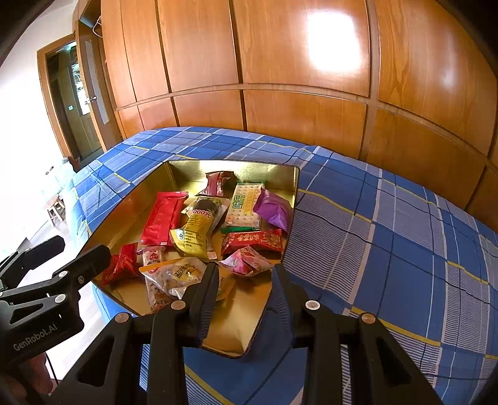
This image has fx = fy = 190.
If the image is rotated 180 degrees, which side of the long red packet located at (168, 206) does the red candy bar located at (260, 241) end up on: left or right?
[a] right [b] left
[b]
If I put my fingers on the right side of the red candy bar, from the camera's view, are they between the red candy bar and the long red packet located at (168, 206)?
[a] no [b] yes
[a]
